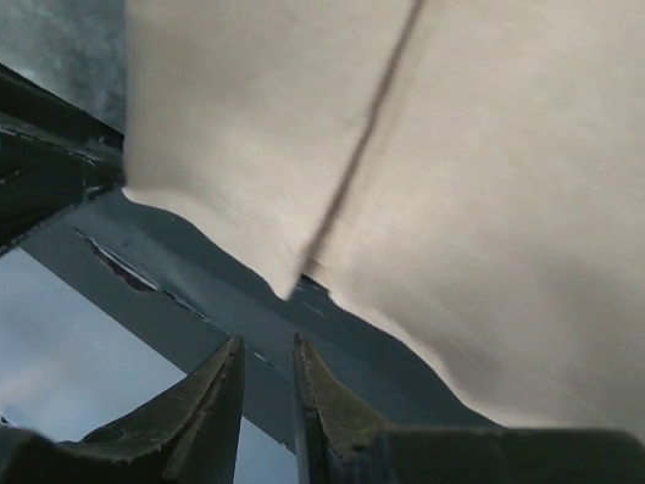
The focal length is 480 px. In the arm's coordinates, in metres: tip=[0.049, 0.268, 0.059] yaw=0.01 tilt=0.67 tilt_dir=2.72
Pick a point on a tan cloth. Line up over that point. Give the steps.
Tan cloth: at (495, 237)
Spot straight below the gripper: (343, 282)
Gap right in the image ≈ 0.047 m
Gap up in the image ≈ 0.033 m
Image right, in the arm's axes = (cos(yaw), sin(yaw)) = (cos(0.01), sin(0.01)) = (1.000, 0.010)
Image up, in the arm's axes = (-sin(yaw), cos(yaw)) = (-0.010, 1.000)
Move = gap right × image right + gap up × image up = 0.047 × (1.000, 0.010) + 0.033 × (-0.010, 1.000) = (0.047, 0.033) m
Target = tip + move = (0.049, 0.268) + (0.047, 0.033) = (0.096, 0.301) m
Length of the move = √(0.047² + 0.033²) = 0.057 m
Lined up before moving (within 0.02 m)? 0.057 ≥ 0.02, so no
